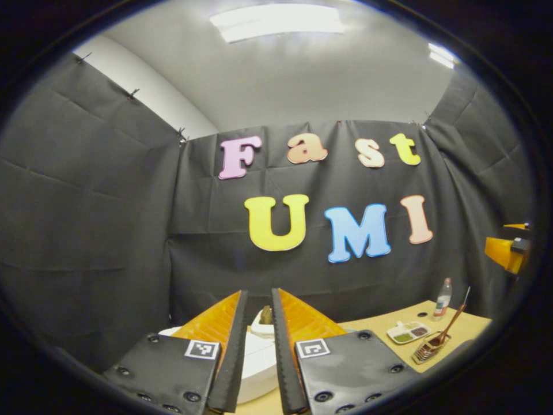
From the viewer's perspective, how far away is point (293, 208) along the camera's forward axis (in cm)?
99.4

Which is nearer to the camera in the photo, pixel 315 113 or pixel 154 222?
pixel 154 222

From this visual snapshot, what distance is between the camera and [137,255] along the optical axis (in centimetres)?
80.3

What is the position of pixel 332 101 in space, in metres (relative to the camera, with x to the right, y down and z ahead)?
(0.876, -1.761, 2.211)

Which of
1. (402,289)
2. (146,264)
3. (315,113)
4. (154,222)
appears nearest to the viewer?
(402,289)

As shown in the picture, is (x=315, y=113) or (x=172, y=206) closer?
(x=172, y=206)

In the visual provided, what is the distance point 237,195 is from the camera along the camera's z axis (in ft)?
3.60

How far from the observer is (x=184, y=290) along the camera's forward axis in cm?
95.6

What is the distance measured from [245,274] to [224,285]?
0.498ft

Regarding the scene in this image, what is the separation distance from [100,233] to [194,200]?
0.68 metres

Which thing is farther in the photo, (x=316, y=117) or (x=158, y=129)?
(x=316, y=117)

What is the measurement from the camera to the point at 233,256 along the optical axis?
0.98 m

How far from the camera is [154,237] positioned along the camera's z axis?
963 millimetres

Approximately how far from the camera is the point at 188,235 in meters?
1.08

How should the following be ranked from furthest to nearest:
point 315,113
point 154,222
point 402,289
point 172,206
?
point 315,113 > point 172,206 > point 154,222 > point 402,289

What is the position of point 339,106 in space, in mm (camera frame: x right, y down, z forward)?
(996, -1717, 2307)

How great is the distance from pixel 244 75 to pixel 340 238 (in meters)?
2.55

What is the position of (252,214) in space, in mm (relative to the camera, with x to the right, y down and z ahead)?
(-134, 46, 1027)

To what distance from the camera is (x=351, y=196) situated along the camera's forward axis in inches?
37.68

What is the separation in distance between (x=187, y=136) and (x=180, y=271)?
52.86 inches

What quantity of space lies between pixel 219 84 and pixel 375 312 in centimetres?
328.2

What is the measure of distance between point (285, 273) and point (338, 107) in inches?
106.60

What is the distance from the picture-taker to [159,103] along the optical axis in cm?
172.0
